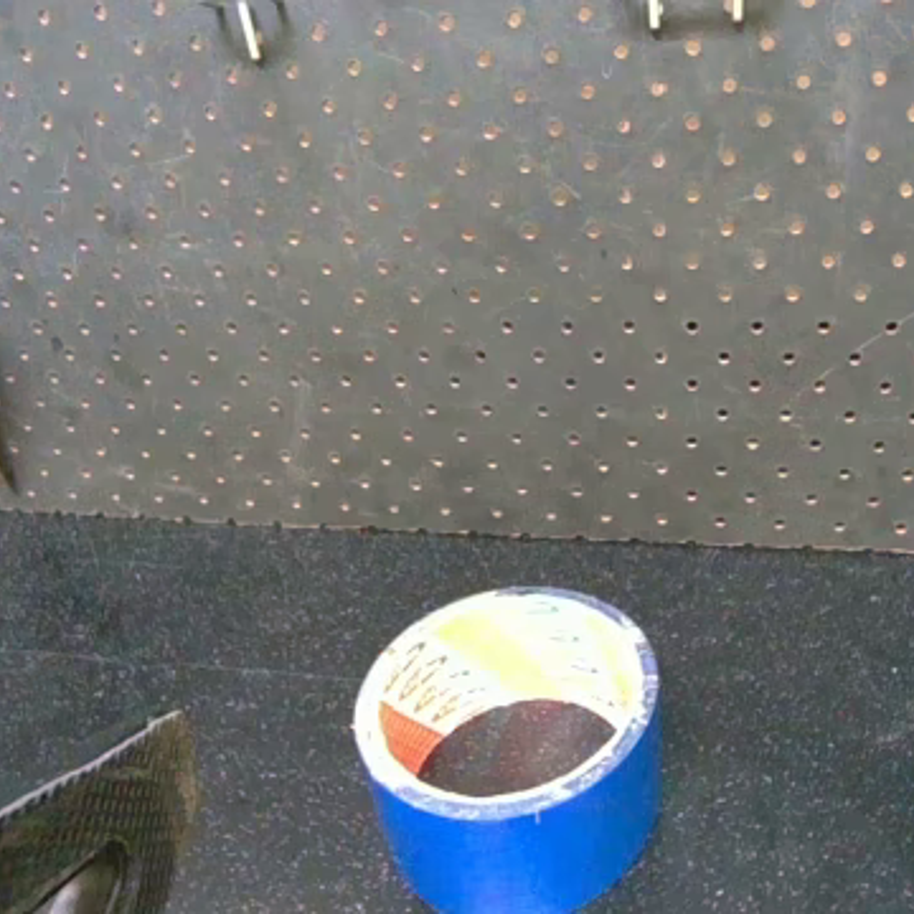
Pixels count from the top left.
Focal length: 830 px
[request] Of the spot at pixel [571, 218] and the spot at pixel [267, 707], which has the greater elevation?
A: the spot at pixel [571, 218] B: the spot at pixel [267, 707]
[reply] A
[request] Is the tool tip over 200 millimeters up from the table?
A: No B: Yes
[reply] A
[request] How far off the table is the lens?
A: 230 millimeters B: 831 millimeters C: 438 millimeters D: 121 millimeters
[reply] A
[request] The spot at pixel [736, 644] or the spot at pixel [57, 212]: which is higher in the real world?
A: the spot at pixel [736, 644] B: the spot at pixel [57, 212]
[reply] B
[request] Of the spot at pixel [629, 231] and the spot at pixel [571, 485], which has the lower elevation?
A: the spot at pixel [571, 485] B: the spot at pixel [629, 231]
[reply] A
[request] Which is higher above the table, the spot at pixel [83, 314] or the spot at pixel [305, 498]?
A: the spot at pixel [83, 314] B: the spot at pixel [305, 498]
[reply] A
